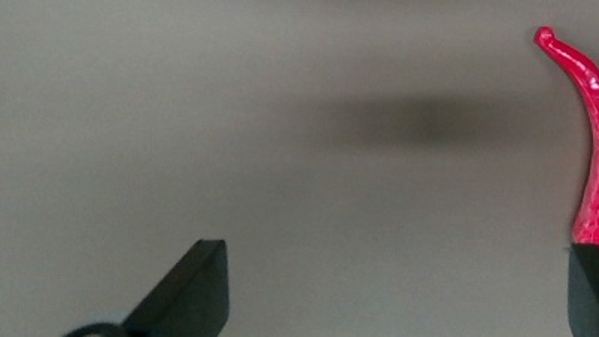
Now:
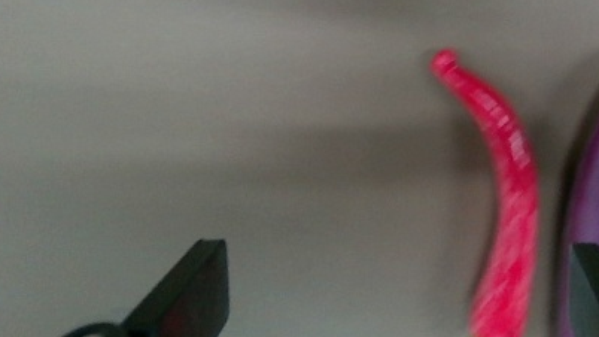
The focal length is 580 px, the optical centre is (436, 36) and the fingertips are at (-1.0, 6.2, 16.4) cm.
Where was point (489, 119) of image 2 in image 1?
[582, 79]
